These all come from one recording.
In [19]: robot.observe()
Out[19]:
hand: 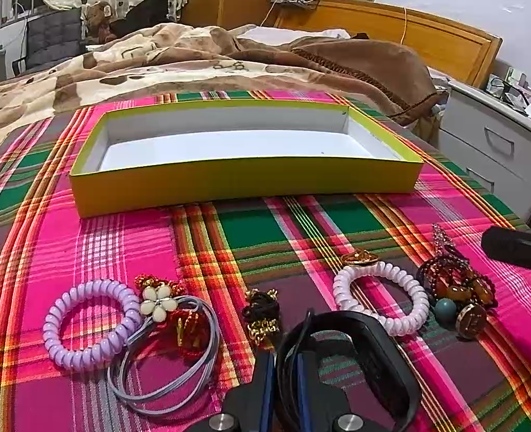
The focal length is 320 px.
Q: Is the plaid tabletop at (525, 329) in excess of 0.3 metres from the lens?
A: no
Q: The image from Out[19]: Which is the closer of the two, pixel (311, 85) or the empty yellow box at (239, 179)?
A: the empty yellow box at (239, 179)
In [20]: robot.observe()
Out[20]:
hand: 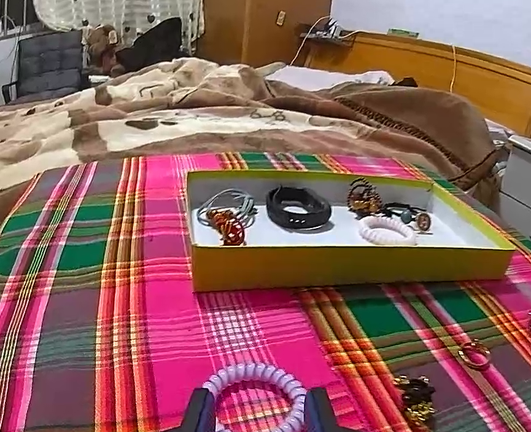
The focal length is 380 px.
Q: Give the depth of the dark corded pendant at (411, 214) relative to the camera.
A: 0.362 metres
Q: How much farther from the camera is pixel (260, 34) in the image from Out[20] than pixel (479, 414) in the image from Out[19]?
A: 1.917 metres
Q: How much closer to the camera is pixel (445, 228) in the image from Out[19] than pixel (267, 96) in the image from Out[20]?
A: 1.195 metres
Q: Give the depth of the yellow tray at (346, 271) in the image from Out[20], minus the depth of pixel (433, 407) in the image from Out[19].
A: 0.146 metres
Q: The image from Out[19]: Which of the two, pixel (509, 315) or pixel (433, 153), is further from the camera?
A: pixel (433, 153)
